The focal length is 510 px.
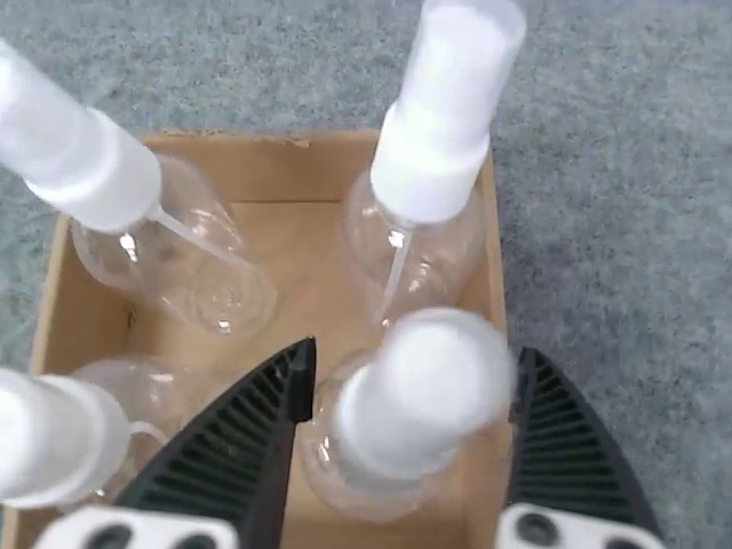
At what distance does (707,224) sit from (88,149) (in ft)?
0.835

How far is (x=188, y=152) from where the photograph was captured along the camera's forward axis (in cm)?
20.8

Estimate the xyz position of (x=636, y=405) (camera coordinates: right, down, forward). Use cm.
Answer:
(10.7, 5.3, 21.3)

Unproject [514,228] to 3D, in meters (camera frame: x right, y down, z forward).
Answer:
(0.066, -0.023, 0.246)

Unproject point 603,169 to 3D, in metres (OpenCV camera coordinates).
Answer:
(0.113, -0.053, 0.258)

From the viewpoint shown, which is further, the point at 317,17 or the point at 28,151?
the point at 317,17

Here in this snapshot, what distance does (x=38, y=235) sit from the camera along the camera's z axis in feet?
0.819

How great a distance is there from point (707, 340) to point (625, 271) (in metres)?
0.043

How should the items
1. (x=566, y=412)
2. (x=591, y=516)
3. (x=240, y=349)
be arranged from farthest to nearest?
(x=240, y=349) > (x=566, y=412) > (x=591, y=516)

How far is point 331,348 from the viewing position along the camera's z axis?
8.82 inches

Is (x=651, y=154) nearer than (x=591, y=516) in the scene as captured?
No

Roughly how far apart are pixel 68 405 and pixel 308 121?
19.5 cm

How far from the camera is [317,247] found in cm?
23.9

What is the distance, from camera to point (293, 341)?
226 millimetres

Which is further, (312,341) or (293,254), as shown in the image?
(293,254)

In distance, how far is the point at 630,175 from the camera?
0.255 m

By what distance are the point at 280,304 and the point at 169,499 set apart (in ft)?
0.494

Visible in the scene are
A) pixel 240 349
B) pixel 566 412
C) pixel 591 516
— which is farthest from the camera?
pixel 240 349

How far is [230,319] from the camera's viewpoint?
21.9cm

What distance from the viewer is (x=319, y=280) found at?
9.24 inches

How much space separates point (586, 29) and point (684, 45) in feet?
0.171

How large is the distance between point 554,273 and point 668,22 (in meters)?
0.165

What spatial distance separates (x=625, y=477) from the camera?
8.6cm
